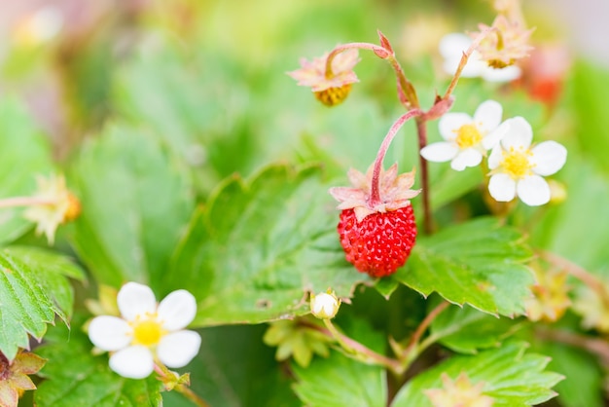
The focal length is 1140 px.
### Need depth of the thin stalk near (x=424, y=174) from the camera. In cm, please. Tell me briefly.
Looking through the camera, the thin stalk near (x=424, y=174) is about 17.8 cm away.

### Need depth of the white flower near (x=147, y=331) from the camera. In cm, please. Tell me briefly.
Looking through the camera, the white flower near (x=147, y=331) is about 16.9 cm away.

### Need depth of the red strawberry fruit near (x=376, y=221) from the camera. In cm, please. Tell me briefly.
Looking through the camera, the red strawberry fruit near (x=376, y=221) is about 16.6 cm away.

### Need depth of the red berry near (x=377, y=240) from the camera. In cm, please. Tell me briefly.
Looking through the camera, the red berry near (x=377, y=240) is about 16.6 cm away.

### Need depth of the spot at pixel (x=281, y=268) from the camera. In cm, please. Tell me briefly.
Looking through the camera, the spot at pixel (x=281, y=268) is about 18.3 cm away.

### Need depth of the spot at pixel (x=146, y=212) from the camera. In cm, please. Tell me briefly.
Looking through the camera, the spot at pixel (x=146, y=212) is about 20.5 cm away.

